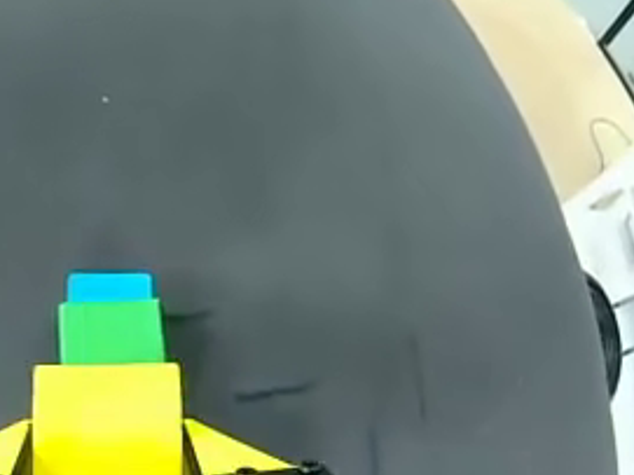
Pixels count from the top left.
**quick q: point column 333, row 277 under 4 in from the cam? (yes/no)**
No

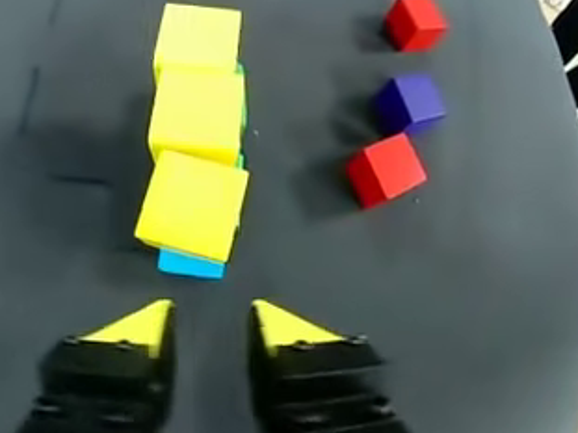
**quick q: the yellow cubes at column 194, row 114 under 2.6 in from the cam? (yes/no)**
No

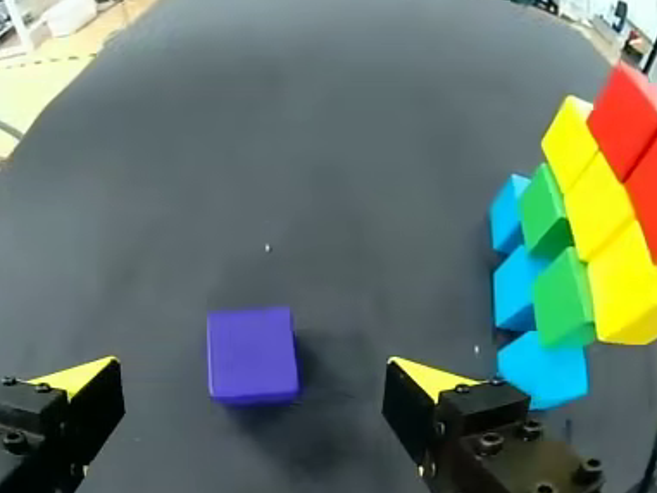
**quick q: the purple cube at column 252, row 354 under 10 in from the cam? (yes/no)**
Yes

